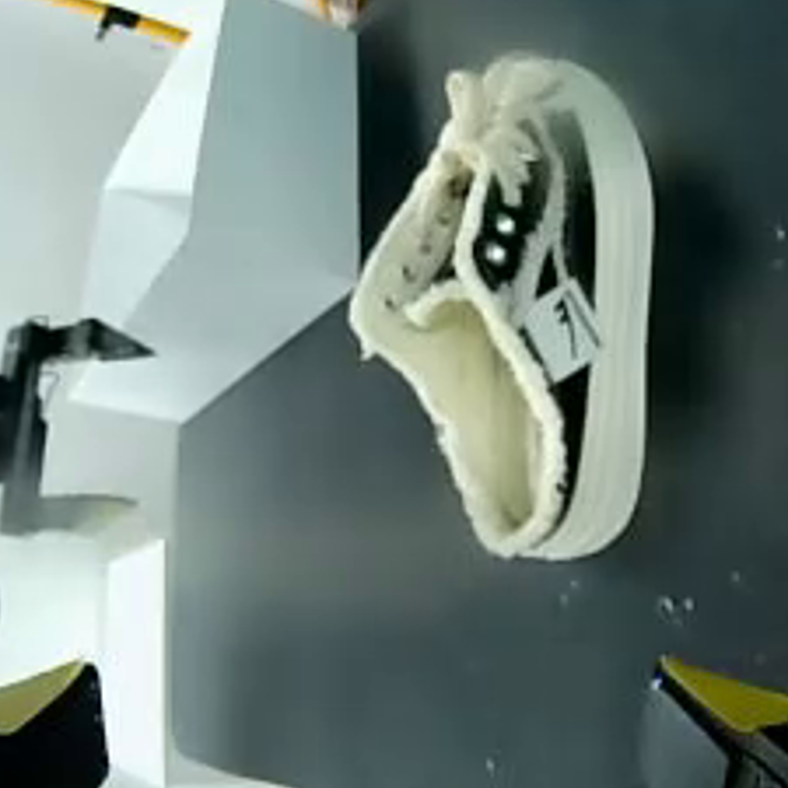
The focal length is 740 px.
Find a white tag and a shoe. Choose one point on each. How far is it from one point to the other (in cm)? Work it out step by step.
White tag: at (558, 323), depth ≈ 30.0 cm
Shoe: at (502, 285), depth ≈ 29.2 cm
Offset across the image ≈ 2.9 cm
Depth offset = 30.0 − 29.2 = 0.8 cm
Total distance = √(offset across the image² + depth offset²) = √(2.9² + 0.8²) = 3.0 cm
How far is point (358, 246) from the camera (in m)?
0.568
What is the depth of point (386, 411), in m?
0.495
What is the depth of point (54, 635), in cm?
148.5
